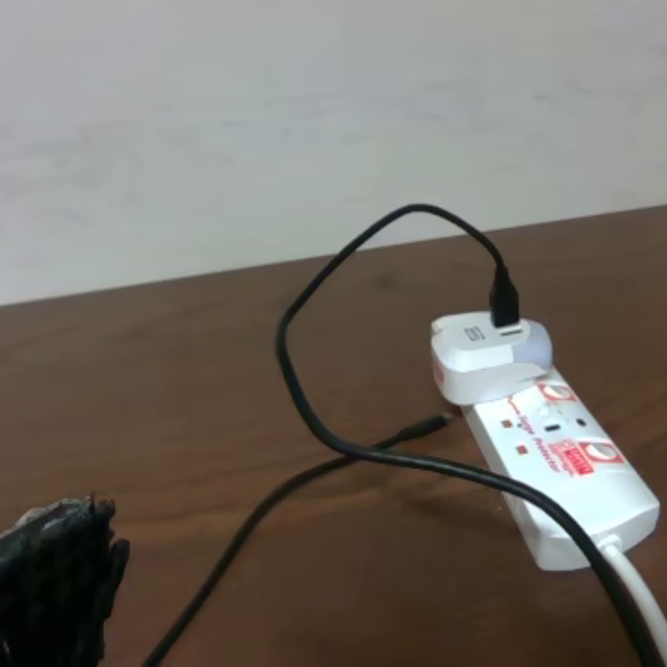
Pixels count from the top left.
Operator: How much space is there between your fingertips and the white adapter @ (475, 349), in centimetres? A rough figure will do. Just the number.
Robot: 25
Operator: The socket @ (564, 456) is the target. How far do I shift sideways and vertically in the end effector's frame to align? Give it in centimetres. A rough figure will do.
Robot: right by 8; down by 11
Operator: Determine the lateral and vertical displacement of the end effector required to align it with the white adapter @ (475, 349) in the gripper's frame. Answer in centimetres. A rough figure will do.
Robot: right by 4; down by 8
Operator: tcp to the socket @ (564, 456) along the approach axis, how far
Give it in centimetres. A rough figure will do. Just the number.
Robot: 17
